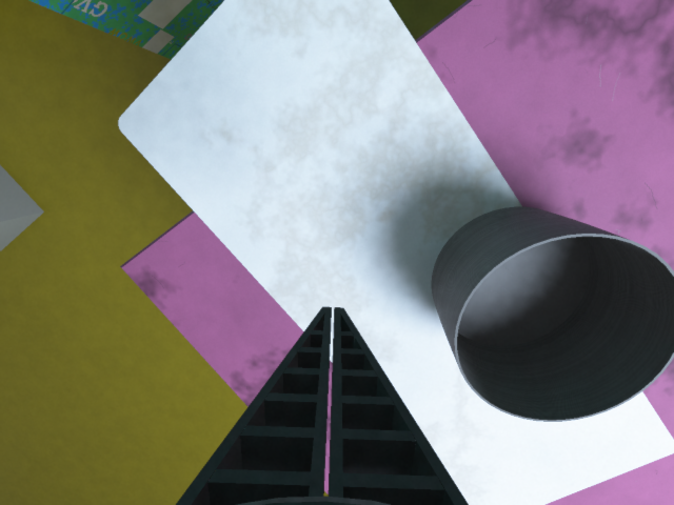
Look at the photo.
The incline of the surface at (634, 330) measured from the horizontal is 89 degrees.
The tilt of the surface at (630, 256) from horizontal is 90 degrees.
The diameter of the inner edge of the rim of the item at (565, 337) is 4.7 in.
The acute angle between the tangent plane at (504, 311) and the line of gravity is 90 degrees.
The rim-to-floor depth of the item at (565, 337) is 3.0 in.
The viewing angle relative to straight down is 19 degrees.
